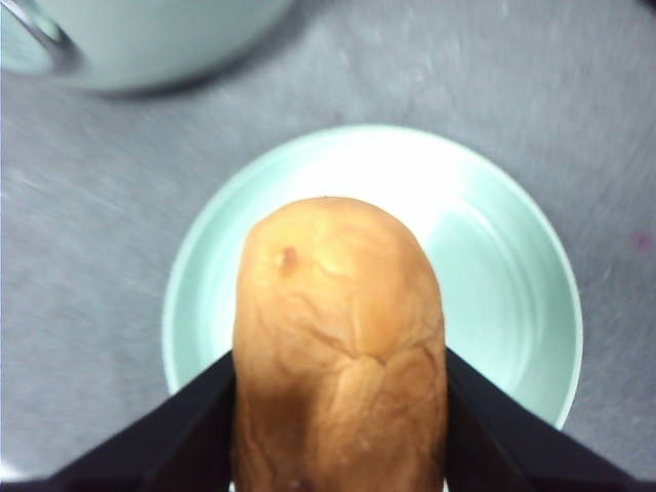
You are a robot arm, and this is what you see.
Q1. When you look at this picture and think about how far things are from the camera, which would you say is nearer, the green plate at [502, 265] or the potato at [338, 350]? Return JSON.
A1. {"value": "potato"}

Q2. Identify the one closer to the camera: the spot at pixel [58, 141] or the spot at pixel [588, 406]. Return JSON.
A2. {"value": "spot at pixel [588, 406]"}

Q3. Given 6 cm, is the spot at pixel [376, 361] nearer the camera than that? Return JSON.
A3. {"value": false}

Q4. How far from the camera would you say the spot at pixel [470, 173] is (cm)? Roughly is fine. Return JSON.
A4. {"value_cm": 24}

Q5. Find the real distance, not the image one, between the green plate at [502, 265] and the potato at [338, 350]. (Unit: cm) Roughly is fine. Return JSON.
A5. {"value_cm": 18}

